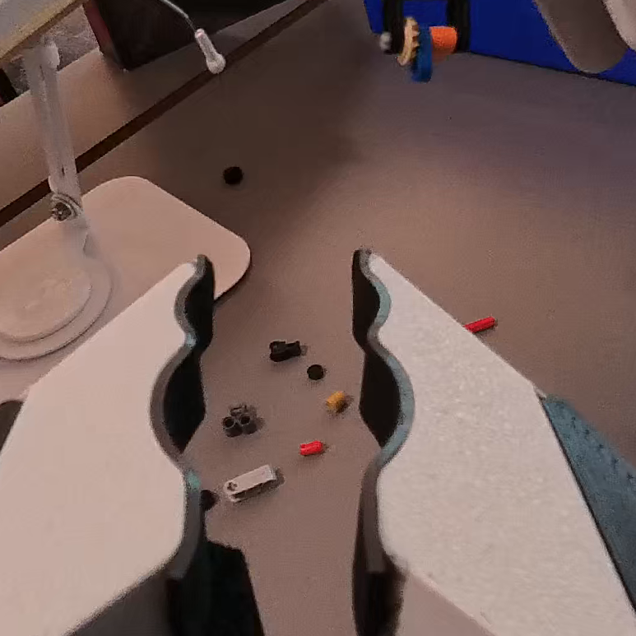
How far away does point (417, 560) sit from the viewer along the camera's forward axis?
0.07 meters

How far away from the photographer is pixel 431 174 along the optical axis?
0.42 m

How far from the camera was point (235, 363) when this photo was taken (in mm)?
350

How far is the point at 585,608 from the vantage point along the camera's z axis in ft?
0.22

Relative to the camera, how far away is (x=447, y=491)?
0.08 meters

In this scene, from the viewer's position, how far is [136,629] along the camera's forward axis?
0.07m

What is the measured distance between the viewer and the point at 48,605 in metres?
0.06
